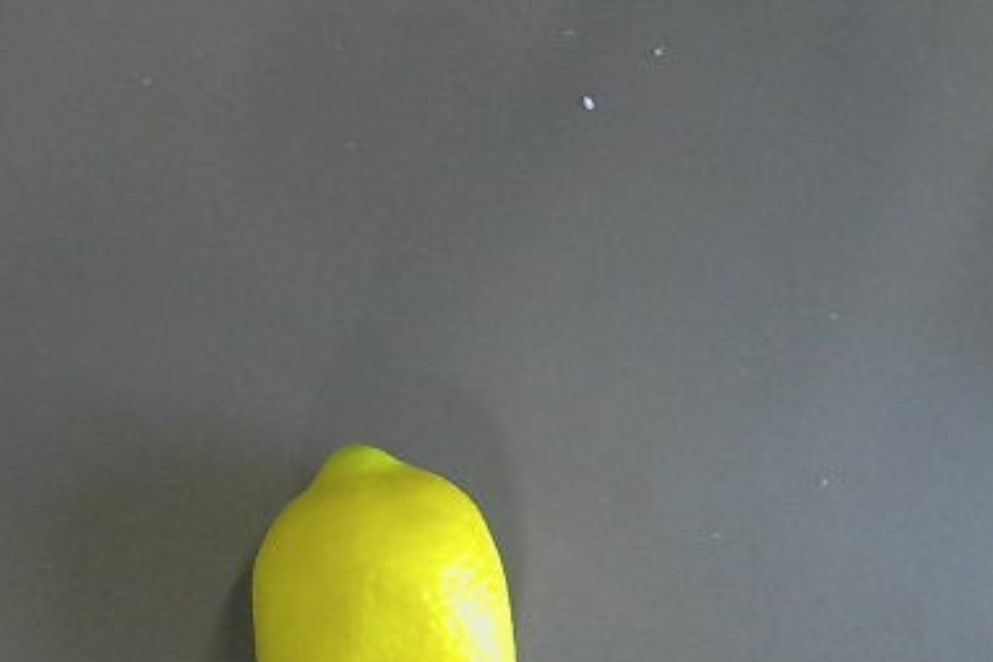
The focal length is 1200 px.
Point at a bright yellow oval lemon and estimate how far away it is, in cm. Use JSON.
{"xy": [384, 634], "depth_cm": 26.4}
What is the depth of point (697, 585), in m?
0.327
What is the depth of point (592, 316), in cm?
32.6
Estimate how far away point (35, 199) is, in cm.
32.0
